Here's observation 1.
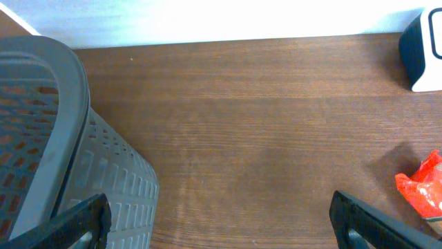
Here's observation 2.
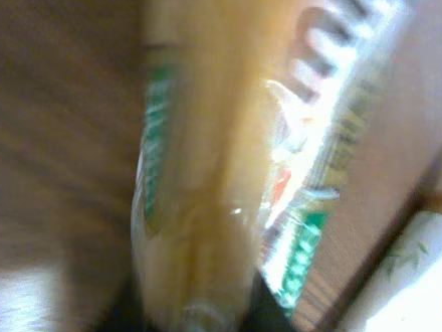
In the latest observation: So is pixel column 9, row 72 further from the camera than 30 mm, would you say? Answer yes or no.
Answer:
yes
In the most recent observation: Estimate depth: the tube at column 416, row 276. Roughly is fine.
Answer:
250 mm
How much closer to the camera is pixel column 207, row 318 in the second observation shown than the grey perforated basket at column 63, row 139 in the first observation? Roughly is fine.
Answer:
72 mm
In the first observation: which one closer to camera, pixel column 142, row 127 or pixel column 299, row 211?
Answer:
pixel column 299, row 211
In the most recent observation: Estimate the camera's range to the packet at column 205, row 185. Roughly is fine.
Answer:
78 mm
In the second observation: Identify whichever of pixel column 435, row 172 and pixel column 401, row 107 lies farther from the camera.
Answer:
pixel column 435, row 172
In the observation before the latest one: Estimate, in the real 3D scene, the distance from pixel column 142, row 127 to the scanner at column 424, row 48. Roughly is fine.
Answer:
521 mm
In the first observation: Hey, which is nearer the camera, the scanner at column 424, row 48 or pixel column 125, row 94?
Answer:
the scanner at column 424, row 48
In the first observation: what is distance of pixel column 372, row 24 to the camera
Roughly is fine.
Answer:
449 mm
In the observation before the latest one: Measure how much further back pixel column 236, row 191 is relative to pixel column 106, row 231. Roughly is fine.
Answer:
290 mm
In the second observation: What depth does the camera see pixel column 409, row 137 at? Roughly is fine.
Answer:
231 mm
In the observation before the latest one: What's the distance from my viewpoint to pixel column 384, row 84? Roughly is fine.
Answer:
426 mm
